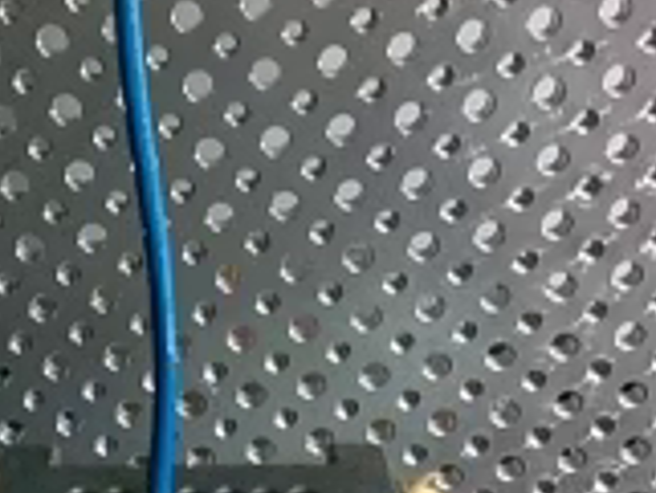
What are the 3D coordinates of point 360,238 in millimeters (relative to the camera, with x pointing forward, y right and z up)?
(384, 10, 2)

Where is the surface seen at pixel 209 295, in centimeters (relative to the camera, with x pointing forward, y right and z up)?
(38.3, -3.7, -1.5)

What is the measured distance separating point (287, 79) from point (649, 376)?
151 millimetres

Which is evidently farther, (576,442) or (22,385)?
(576,442)

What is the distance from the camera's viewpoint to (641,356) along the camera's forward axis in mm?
404

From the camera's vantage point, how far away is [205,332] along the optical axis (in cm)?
38.7

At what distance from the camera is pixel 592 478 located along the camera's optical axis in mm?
415

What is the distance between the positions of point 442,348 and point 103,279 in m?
0.110

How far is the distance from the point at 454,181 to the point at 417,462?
9.5cm

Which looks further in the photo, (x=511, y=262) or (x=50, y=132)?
(x=511, y=262)

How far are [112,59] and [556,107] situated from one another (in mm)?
131

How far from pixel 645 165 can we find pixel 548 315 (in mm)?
53

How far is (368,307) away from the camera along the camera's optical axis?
39.4cm

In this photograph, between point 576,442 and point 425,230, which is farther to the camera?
point 576,442

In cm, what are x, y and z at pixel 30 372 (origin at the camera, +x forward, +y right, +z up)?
(38.4, -9.5, -4.0)

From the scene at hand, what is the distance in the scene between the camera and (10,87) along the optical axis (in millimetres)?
359

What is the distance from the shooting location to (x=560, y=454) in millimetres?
412

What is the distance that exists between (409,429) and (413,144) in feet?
0.309

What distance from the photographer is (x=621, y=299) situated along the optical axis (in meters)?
0.398

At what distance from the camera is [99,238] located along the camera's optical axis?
378 mm

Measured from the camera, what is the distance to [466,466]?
40.9cm
